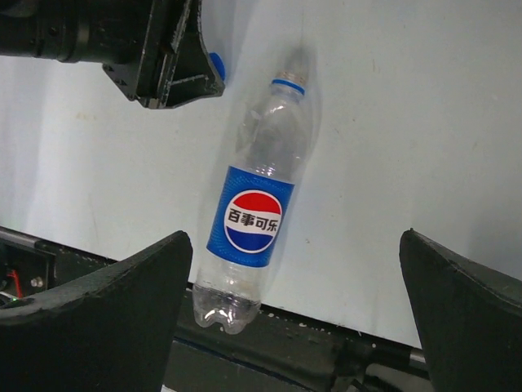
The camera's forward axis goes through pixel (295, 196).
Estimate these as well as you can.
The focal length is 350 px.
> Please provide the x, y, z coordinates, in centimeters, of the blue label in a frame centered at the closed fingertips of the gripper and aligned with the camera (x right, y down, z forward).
-3.2, -1.8, 13.8
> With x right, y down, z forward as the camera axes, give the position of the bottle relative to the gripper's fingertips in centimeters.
-1.9, -7.6, 17.4
